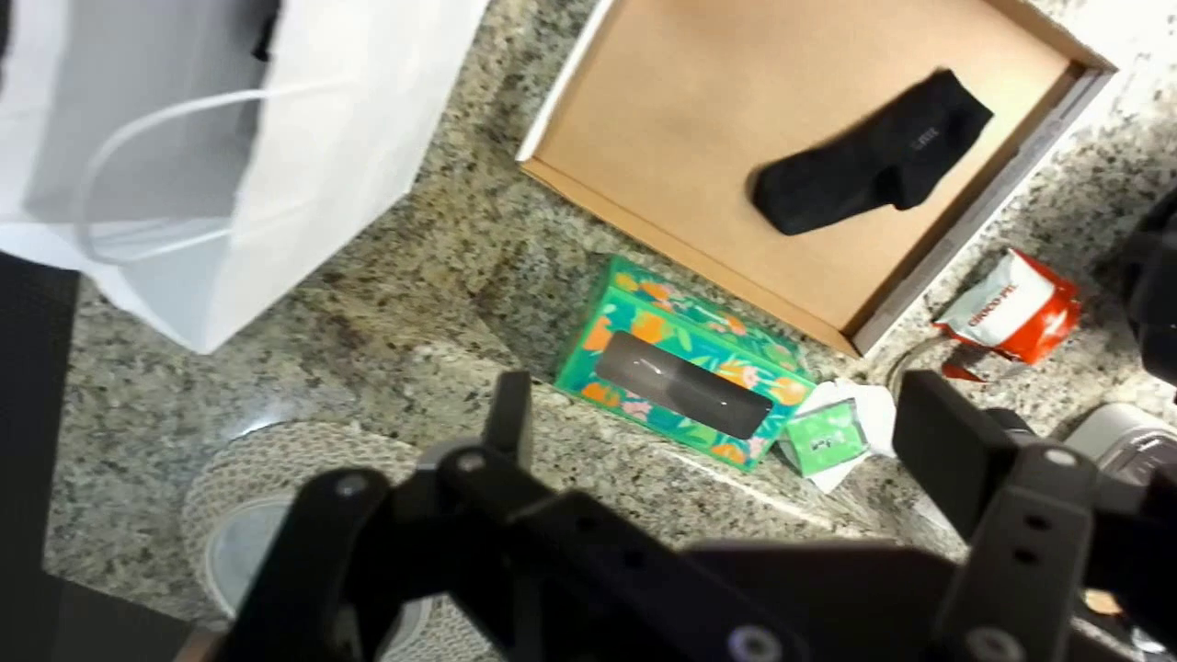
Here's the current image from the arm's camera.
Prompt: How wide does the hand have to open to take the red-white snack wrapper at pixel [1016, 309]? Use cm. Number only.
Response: 9.1

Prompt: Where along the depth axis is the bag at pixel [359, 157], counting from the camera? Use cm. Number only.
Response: 47.4

